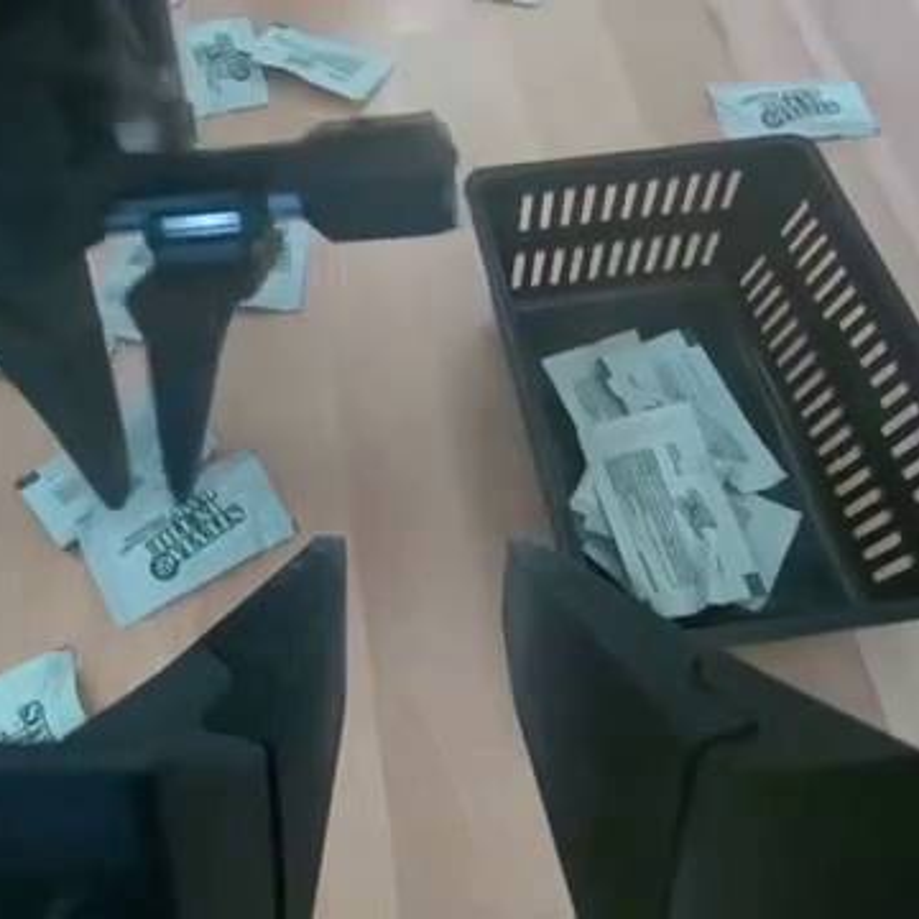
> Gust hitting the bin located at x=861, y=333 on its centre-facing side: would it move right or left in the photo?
Right.
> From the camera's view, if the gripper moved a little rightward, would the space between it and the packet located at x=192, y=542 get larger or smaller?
Larger.
